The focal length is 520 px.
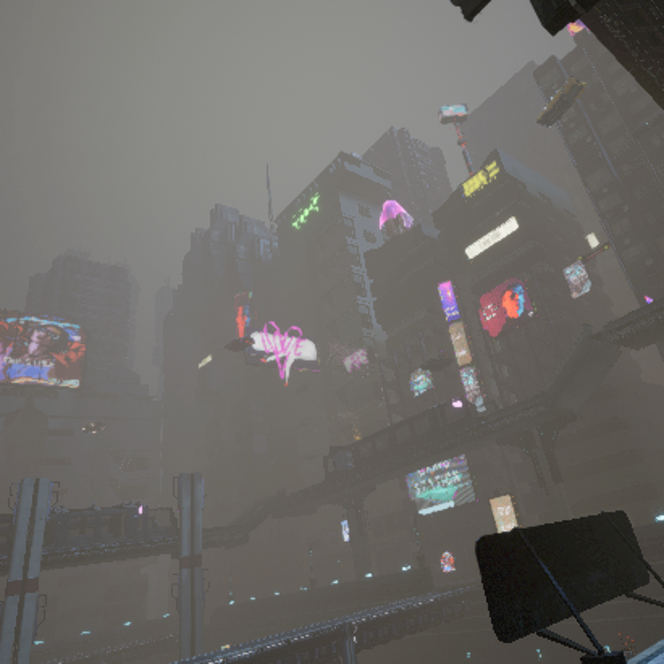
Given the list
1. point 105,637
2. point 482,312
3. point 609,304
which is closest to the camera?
point 482,312

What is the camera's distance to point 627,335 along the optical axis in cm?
3604

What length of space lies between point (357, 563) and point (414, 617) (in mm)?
19917

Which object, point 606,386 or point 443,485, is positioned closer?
point 606,386

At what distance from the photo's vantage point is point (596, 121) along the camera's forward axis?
50.5m

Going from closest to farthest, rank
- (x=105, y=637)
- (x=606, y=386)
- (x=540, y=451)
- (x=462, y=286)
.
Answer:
1. (x=540, y=451)
2. (x=606, y=386)
3. (x=462, y=286)
4. (x=105, y=637)

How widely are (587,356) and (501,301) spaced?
17.3m

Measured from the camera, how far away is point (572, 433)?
49714 mm

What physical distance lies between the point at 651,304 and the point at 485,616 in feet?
90.0

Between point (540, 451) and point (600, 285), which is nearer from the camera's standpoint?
point (540, 451)

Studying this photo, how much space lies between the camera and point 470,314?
73.2m

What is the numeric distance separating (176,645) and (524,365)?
6022cm

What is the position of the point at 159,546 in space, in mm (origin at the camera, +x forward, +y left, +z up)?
(55511, 16666, -20979)

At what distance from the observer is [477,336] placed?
71702mm

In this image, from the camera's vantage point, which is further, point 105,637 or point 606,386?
point 105,637

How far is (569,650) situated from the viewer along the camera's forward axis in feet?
119

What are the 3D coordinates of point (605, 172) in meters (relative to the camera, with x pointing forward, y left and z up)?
(47.81, -27.37, 16.01)

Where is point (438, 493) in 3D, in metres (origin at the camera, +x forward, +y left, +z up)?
(60.41, -12.66, -18.39)

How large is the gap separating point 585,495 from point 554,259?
2536 cm

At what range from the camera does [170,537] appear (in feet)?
184

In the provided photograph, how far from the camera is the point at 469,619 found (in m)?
43.0

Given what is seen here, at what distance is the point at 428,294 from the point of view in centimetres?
6832

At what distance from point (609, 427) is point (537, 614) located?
4110cm
